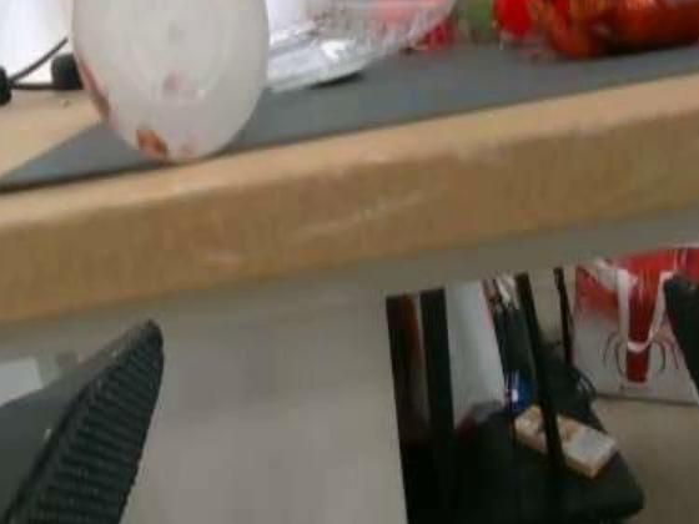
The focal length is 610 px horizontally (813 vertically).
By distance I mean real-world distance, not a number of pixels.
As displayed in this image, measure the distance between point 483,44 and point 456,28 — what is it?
0.060ft

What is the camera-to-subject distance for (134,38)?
175mm

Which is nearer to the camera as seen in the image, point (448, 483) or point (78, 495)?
point (78, 495)

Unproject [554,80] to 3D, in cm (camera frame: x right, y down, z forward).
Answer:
(7.4, -4.8, 21.6)

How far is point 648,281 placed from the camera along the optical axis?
1335mm

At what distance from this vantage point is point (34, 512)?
0.077 metres

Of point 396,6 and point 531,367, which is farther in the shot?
point 531,367

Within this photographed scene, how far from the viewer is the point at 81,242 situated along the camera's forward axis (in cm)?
16.6

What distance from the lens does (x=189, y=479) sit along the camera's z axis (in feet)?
3.127

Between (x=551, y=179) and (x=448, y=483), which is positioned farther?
(x=448, y=483)

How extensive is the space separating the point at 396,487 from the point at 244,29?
0.863 meters

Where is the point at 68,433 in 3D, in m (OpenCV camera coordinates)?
(-0.040, 0.018, 0.087)

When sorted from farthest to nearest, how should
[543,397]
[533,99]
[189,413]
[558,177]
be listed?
[543,397]
[189,413]
[533,99]
[558,177]

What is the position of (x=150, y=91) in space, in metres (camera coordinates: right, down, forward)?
(-0.058, -0.037, 0.180)

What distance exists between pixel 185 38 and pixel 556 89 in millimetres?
120

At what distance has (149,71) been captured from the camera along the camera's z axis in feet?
0.586

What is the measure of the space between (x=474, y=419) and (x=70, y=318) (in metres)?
1.159

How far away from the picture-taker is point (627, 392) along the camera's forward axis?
1426mm

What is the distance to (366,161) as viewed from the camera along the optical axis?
0.164m

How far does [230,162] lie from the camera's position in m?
0.184

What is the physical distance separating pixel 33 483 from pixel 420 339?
44.03 inches

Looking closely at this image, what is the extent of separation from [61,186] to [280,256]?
0.258ft

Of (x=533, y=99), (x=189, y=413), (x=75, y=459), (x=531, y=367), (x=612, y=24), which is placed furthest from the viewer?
(x=531, y=367)
